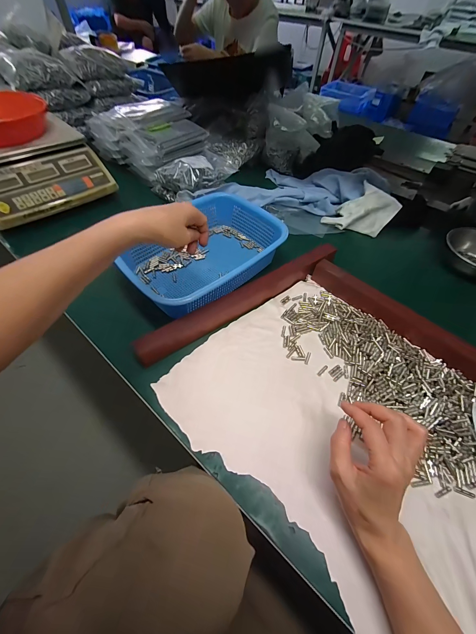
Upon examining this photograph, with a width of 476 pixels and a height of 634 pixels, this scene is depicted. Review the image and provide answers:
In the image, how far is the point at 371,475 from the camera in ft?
0.727

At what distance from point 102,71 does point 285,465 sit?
112.4cm

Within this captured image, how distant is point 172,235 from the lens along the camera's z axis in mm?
298

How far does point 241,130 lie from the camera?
0.782 meters

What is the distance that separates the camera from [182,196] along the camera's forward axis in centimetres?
56.0

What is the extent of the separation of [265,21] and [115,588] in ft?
5.589

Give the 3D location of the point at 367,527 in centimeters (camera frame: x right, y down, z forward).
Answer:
(11.8, 19.3, 22.5)

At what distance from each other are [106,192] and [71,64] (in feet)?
1.501

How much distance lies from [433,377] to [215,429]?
31.4cm

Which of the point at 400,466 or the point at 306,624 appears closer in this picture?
the point at 400,466

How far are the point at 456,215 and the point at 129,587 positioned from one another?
853 millimetres

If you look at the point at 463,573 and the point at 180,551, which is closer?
the point at 180,551

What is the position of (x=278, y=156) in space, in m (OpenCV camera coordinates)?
(0.112, -0.451, 0.692)

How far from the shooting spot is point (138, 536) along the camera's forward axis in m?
0.206

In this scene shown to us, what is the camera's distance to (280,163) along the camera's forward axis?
27.58 inches

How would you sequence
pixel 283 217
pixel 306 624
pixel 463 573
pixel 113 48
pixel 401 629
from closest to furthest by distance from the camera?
pixel 401 629, pixel 463 573, pixel 306 624, pixel 283 217, pixel 113 48

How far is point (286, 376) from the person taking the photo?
1.194ft

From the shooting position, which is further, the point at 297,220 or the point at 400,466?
the point at 297,220

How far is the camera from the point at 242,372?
36.3 centimetres

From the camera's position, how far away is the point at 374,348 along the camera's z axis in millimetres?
377

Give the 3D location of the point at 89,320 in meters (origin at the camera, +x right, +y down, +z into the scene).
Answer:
(-0.242, 0.005, 0.402)

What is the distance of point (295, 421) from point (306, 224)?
442mm

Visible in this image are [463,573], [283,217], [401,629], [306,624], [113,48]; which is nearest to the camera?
[401,629]
